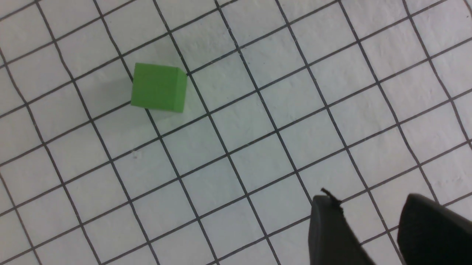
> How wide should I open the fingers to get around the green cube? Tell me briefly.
44 millimetres or so.
